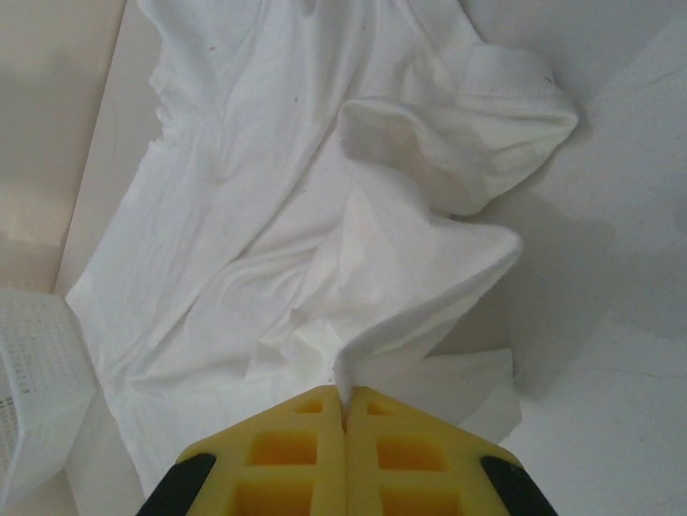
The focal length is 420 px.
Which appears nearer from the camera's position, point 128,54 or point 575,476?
point 575,476

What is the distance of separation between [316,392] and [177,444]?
462 mm

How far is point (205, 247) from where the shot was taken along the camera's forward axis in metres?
0.403

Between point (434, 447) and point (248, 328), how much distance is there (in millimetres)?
312

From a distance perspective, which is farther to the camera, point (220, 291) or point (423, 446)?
point (220, 291)

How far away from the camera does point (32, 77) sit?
1.569ft

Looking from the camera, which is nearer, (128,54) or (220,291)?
(220,291)

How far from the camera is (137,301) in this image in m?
0.508

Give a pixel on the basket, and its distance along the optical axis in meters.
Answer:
(32, 409), 0.517 meters

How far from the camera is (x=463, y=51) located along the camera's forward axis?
0.223 m

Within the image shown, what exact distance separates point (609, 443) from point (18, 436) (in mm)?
650

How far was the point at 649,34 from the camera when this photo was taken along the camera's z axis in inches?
6.86

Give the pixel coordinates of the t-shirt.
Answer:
(429,280)

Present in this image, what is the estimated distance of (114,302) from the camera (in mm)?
555

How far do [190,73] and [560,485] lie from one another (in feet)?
1.403

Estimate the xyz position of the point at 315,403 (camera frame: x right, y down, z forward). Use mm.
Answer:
(-5, 29, 83)

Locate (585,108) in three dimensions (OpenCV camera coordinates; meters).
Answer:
(0.112, -0.068, 0.191)

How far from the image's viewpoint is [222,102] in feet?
1.205

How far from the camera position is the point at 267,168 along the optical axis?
33.5 centimetres
